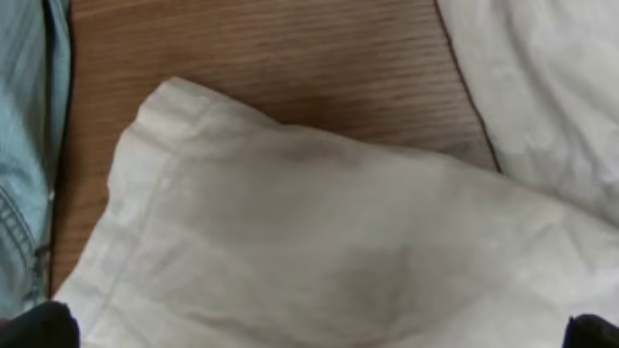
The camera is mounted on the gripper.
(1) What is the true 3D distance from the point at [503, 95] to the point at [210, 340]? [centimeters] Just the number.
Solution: 19.5
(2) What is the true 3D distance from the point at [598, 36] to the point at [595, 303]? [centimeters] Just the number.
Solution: 12.4
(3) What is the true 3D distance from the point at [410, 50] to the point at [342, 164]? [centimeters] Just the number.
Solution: 6.6
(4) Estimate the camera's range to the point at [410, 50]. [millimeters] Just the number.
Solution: 280
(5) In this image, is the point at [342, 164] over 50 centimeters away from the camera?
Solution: No.
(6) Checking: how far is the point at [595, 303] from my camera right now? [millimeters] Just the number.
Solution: 260
